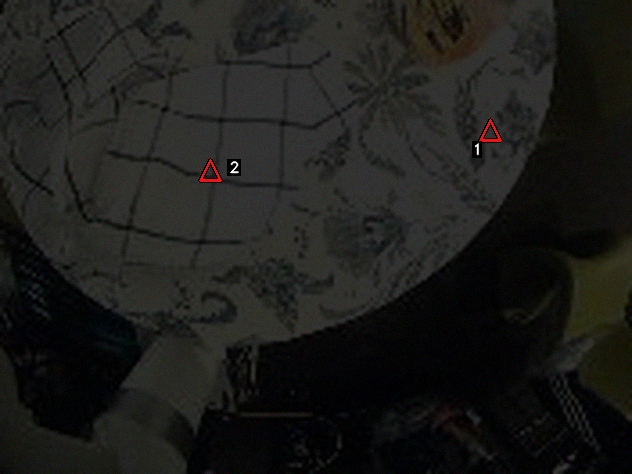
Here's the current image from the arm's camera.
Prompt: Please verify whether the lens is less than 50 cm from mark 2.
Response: yes

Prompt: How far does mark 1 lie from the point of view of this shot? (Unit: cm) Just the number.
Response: 24.9

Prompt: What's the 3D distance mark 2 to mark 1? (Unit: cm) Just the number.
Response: 29.5

